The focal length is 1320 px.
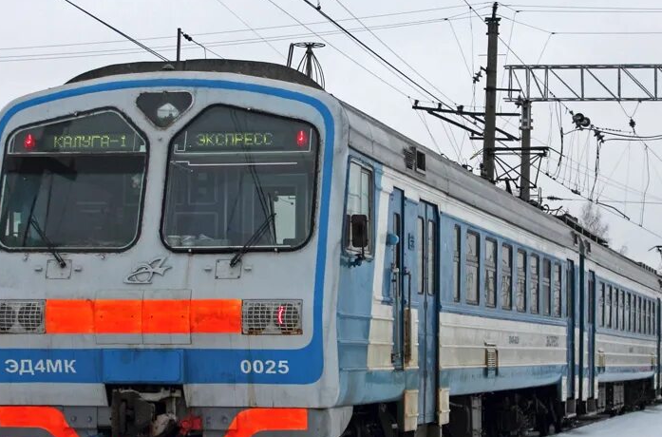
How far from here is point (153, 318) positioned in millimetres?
9990

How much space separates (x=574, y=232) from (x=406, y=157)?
967 cm

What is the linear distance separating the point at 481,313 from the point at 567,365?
602 centimetres

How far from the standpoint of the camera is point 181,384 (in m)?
9.90

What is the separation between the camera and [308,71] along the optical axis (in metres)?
25.7

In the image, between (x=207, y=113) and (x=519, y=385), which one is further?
(x=519, y=385)

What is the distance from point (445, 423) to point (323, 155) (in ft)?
14.2

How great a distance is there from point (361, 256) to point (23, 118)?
9.66 ft

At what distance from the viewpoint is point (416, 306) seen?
12.5 m

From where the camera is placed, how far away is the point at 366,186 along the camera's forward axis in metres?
10.9

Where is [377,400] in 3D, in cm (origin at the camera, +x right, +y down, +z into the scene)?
(40, 154, 1118)

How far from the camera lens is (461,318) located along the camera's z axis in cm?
1393

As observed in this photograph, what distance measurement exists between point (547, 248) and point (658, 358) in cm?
1359

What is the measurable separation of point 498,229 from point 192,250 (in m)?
6.50

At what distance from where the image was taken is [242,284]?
9951 millimetres

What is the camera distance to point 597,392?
76.1 ft

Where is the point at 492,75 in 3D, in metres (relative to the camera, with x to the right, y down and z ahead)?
(3.31, -2.93, 26.98)

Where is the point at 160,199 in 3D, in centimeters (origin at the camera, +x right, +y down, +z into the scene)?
(-132, -14, 1029)

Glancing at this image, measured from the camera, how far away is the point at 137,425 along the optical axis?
32.3 feet

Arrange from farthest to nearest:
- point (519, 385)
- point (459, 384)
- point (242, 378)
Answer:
point (519, 385) > point (459, 384) > point (242, 378)

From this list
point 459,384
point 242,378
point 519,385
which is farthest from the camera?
point 519,385

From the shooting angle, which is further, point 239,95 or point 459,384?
point 459,384

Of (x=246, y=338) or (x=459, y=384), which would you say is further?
(x=459, y=384)
